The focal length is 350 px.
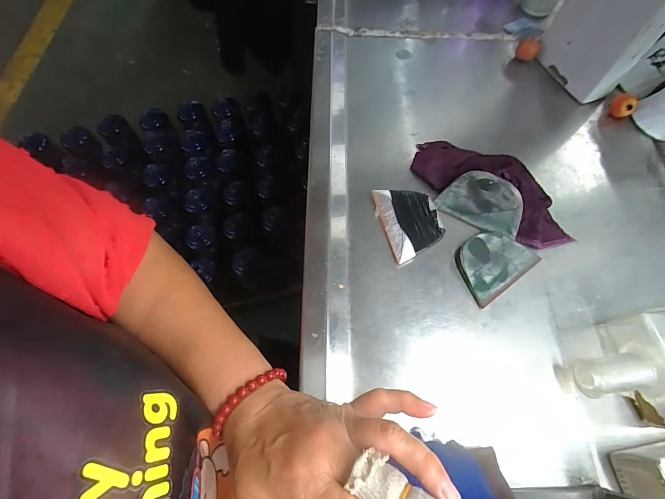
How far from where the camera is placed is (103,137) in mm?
1027

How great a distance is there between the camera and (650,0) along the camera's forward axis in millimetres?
358

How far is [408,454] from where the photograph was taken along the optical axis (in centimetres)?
19.8

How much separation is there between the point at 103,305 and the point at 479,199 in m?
0.355

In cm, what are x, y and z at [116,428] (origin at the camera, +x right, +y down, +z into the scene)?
(-11.0, 9.1, 17.9)

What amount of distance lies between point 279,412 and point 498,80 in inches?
20.57

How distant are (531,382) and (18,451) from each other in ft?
1.141

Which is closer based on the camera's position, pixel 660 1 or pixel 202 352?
pixel 202 352

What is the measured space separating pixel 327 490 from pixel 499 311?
22.6 cm

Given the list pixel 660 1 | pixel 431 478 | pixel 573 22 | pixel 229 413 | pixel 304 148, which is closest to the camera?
pixel 431 478

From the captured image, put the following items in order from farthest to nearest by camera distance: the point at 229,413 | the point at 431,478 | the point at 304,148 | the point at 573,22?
the point at 304,148, the point at 573,22, the point at 229,413, the point at 431,478

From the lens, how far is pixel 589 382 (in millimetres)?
286

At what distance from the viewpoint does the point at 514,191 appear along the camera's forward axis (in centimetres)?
35.7

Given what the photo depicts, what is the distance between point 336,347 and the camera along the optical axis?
311 mm

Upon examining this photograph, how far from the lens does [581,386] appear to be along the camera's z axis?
29.1 centimetres

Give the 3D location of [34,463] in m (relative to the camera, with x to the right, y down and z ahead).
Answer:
(-0.125, 0.090, 0.148)

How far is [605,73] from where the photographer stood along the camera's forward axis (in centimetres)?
42.1

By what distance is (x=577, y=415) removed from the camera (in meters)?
0.299

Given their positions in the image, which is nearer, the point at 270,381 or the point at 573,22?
the point at 270,381

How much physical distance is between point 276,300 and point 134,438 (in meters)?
0.774

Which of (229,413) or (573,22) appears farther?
(573,22)

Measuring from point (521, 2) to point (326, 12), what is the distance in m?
0.313

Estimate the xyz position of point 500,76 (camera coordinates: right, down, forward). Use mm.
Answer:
(242, -248, 505)
